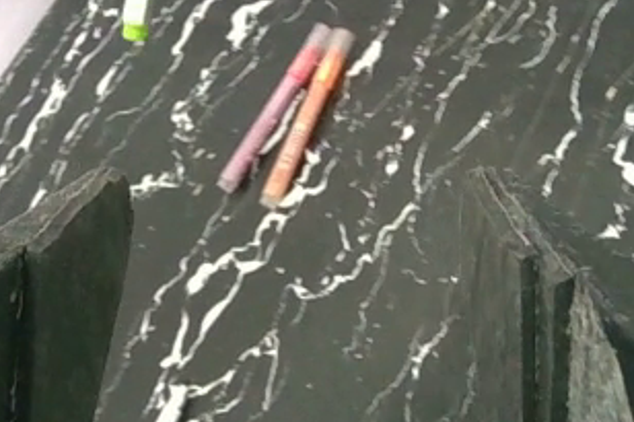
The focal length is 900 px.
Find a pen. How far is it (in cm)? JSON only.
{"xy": [307, 54], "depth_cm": 55.7}
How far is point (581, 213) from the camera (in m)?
0.407
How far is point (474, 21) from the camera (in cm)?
50.9
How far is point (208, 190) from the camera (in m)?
0.551
